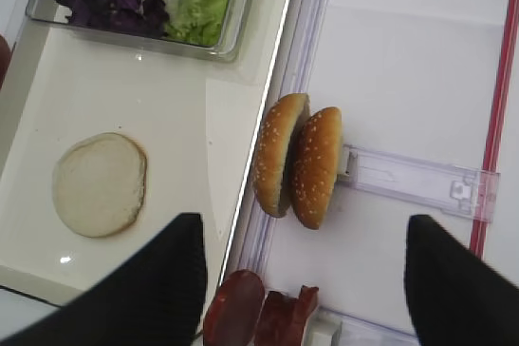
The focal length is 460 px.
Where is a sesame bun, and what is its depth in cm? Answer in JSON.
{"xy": [313, 178], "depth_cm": 30.8}
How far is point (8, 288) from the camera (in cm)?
39.3
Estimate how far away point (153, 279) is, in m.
0.085
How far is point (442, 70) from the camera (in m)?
0.387
